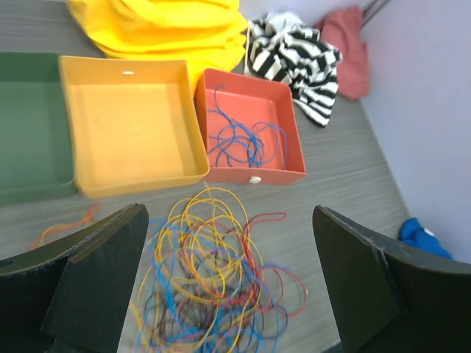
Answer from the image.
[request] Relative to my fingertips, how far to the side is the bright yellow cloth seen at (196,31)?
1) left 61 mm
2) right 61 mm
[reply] 1
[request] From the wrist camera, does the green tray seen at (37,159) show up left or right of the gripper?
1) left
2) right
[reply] 1
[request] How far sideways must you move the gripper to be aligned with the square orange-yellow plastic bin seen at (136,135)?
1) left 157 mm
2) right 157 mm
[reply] 1
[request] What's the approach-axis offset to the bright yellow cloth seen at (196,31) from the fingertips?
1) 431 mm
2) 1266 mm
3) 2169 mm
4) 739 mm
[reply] 1
